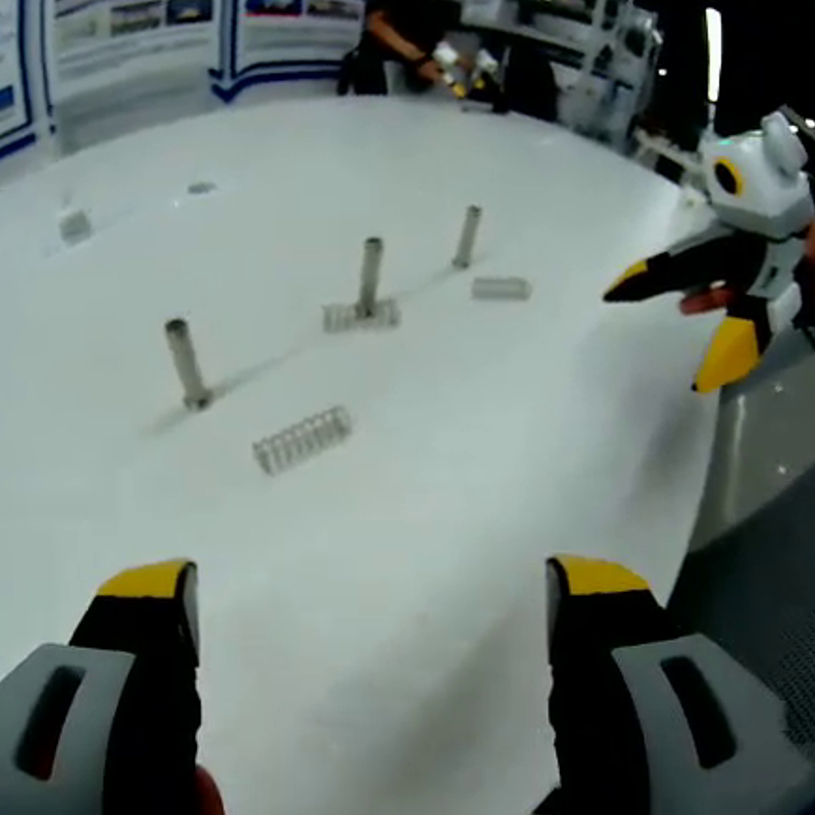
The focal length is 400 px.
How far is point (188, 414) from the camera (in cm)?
21.2
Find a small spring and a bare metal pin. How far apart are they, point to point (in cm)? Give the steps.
Small spring: pixel (323, 430), depth ≈ 21.3 cm
Bare metal pin: pixel (198, 397), depth ≈ 21.0 cm
Gap across the image ≈ 7.4 cm
Depth gap = 21.3 - 21.0 = 0.3 cm
Distance = √(gap across the image² + depth gap²) = √(7.4² + 0.3²) = 7.4 cm
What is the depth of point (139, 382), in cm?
22.4
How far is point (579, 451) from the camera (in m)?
0.22
